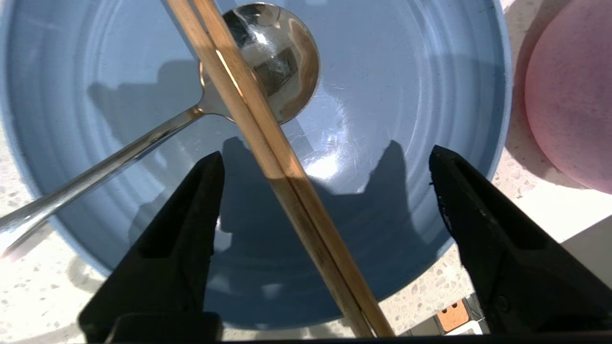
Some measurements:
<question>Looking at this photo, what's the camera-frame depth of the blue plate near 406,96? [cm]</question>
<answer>The blue plate near 406,96 sits about 15.1 cm away.</answer>
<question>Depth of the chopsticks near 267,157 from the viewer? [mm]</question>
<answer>Approximately 123 mm.</answer>
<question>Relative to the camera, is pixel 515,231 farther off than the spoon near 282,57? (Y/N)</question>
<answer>N.</answer>
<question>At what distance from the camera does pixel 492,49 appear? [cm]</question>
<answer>Looks like 13.4 cm.</answer>
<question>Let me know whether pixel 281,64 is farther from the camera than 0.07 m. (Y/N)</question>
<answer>Y.</answer>
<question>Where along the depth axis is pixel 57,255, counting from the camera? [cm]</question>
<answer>Looks like 14.4 cm.</answer>
